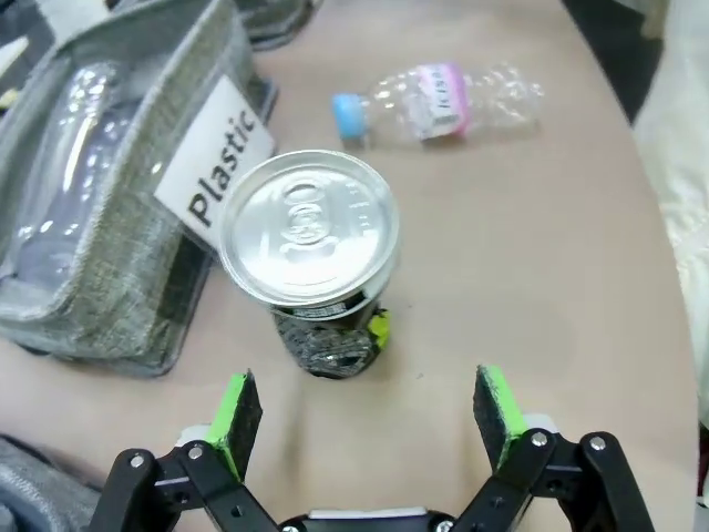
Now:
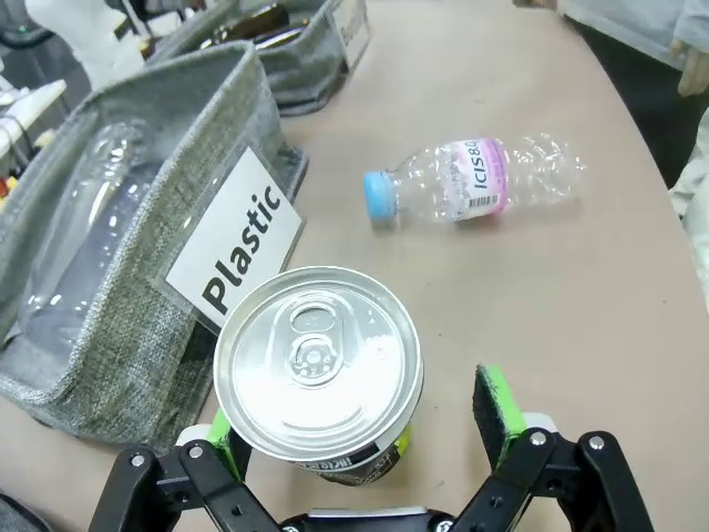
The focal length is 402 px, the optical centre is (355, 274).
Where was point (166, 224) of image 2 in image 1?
[153, 144]
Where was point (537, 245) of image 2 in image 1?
[498, 161]
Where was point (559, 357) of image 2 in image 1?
[521, 260]
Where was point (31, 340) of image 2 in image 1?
[19, 278]
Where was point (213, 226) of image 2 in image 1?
[195, 146]
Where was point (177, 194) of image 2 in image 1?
[162, 117]
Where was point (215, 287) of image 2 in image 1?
[198, 202]
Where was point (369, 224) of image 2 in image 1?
[340, 142]
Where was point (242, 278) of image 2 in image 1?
[222, 194]
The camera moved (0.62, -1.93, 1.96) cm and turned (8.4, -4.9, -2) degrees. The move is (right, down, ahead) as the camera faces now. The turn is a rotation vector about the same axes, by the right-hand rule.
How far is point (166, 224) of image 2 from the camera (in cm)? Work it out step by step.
Same point in image 1: (153, 144)
Lens distortion: too large to triangulate
Estimated depth ≈ 18.7 cm
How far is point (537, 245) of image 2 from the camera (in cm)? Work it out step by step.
Same point in image 1: (498, 161)
Lens distortion: too large to triangulate
Estimated depth ≈ 27.1 cm
